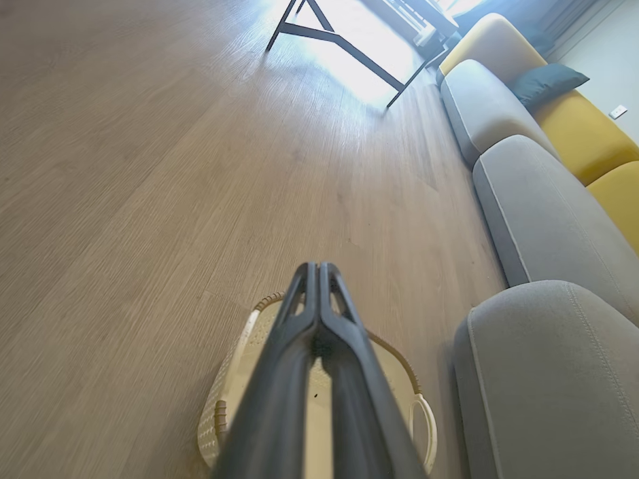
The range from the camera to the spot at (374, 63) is 4.9 ft.
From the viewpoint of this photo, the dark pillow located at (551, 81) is 7.1 ft away.
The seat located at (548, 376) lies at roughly 1.8 ft from the camera.
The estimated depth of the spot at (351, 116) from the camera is 4.4 ft.
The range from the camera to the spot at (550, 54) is 9.2 ft.
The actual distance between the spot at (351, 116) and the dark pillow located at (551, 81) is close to 5.8 ft.
